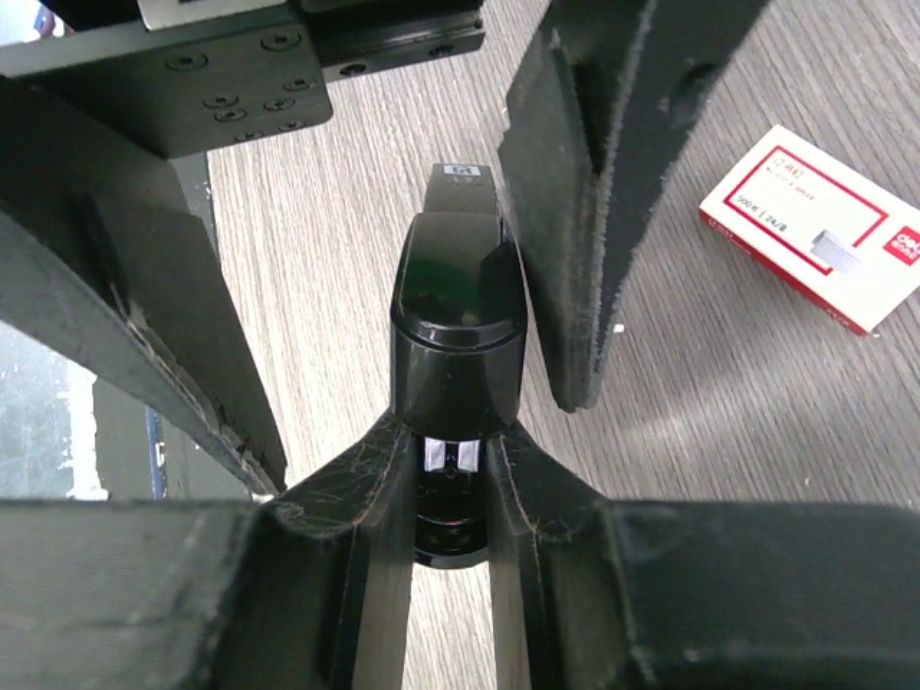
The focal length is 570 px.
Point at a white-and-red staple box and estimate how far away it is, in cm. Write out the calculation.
Pixel: (812, 237)
Opposite edges: (785, 278), (861, 175)
Apparent size = sqrt((861 - 785)**2 + (278 - 175)**2) = 128 px
Actual size ~ 4.1 cm
Depth = focal length * actual size / apparent size = 570 * 4.1 / 128 = 18.3 cm
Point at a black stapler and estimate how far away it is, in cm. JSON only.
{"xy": [457, 288], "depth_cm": 11.1}
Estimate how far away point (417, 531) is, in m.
0.095
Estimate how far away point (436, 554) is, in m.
0.131
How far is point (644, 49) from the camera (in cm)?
7.0
